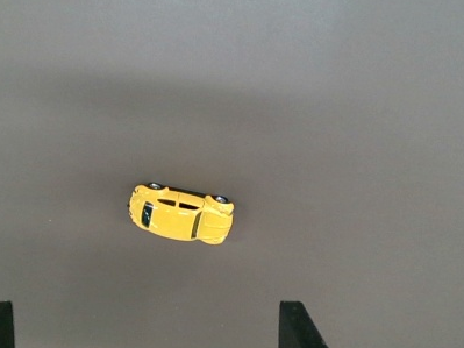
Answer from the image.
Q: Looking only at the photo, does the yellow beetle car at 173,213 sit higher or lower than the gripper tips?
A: Higher
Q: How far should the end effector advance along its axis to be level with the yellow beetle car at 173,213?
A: Approx. 26.7cm
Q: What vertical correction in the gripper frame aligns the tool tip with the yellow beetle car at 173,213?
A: 3.2cm down
